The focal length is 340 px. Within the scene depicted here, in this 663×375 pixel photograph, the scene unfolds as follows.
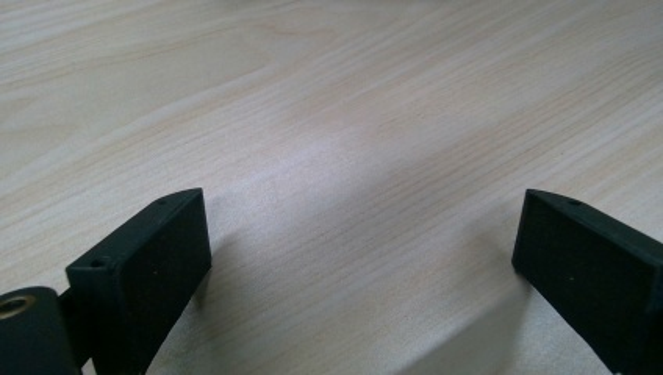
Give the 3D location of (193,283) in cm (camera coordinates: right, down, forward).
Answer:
(-3.7, 2.6, 9.0)

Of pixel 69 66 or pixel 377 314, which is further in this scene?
pixel 69 66

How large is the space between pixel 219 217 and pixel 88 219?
47mm

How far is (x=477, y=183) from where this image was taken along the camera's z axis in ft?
0.43

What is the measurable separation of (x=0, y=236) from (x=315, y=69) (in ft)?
0.44

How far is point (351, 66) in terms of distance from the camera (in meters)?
0.16

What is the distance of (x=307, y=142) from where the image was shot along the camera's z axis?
13.8 centimetres

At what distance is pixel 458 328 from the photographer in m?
0.11

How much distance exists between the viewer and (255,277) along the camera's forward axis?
4.46 inches

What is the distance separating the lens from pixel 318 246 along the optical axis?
0.389 feet

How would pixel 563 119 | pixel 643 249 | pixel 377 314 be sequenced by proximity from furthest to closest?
1. pixel 563 119
2. pixel 377 314
3. pixel 643 249

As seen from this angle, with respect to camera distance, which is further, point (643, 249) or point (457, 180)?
point (457, 180)

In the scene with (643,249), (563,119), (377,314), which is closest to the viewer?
(643,249)

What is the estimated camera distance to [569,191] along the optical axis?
0.424ft

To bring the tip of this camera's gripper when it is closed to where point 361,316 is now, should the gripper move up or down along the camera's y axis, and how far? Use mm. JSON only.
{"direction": "down", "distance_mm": 34}

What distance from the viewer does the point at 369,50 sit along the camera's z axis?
0.534 feet

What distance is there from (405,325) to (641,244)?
64 millimetres

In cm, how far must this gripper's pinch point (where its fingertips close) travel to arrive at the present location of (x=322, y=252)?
2.0

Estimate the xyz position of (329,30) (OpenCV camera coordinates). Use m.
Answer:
(-0.001, -0.079, 0.169)

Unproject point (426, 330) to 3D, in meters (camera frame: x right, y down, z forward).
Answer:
(0.030, 0.045, 0.106)

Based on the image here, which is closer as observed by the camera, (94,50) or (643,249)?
(643,249)

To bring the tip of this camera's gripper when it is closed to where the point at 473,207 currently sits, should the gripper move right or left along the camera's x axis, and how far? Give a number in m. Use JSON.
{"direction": "right", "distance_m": 0.043}

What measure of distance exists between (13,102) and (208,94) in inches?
3.30

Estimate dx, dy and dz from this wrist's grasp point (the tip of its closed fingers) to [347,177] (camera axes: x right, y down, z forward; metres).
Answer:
(-0.003, -0.011, 0.018)

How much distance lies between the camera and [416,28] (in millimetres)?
171

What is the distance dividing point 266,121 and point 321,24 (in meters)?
0.07

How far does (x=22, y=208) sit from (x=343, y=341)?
0.12 meters
